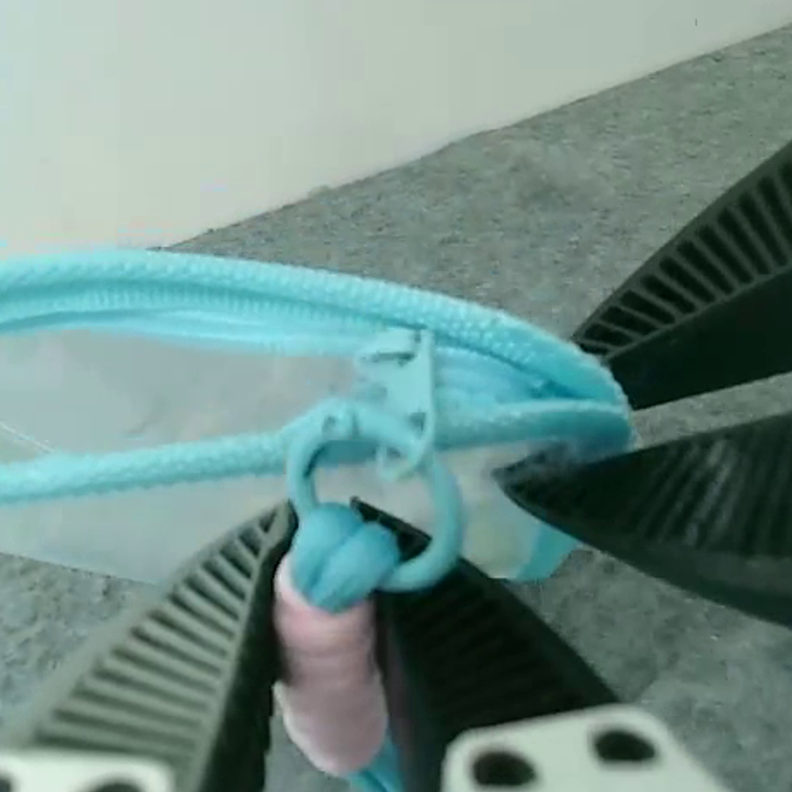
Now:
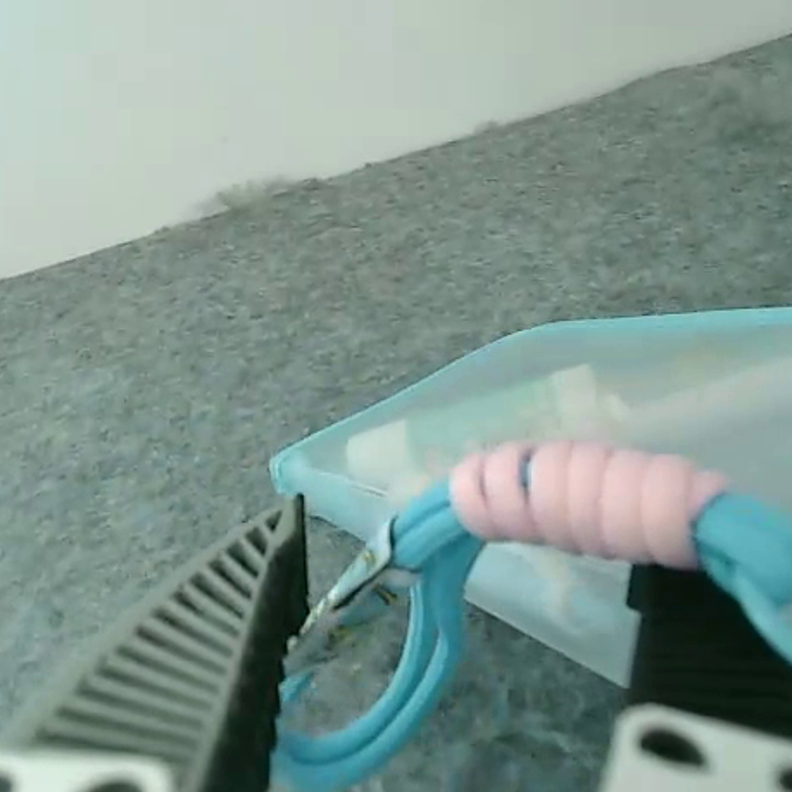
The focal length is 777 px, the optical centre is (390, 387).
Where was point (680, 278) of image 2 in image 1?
hidden
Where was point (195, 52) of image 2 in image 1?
[30, 131]
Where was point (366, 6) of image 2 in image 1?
[196, 84]
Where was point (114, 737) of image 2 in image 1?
on the gripper
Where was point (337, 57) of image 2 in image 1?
[172, 131]
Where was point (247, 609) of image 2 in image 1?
on the gripper
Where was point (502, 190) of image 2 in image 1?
[336, 252]
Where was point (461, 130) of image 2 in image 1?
[297, 193]
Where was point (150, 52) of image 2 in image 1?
out of view
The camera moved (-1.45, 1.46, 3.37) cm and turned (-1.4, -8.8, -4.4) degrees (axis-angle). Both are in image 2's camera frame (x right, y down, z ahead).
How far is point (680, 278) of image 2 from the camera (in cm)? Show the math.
Same point in image 1: hidden, so can't triangulate
Depth by eye: about 31.9 cm
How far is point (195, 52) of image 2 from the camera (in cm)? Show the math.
Same point in image 1: (30, 131)
Lens distortion: small
Corrected for the turn = (30, 131) rotated by (1.4, 8.8, 4.4) degrees = (184, 103)
Parallax in y = 103 - 52 = 51 px
Pixels from centre = 103 - 387 = -284 px
Depth = (focal length * move down - pixels from centre * move ahead) / parallax = (777 * 1.46 - (-284) * 3.37) / 51 = (1134.42 - (-957.08)) / 51 = 2091.5 / 51 = 41.0 cm
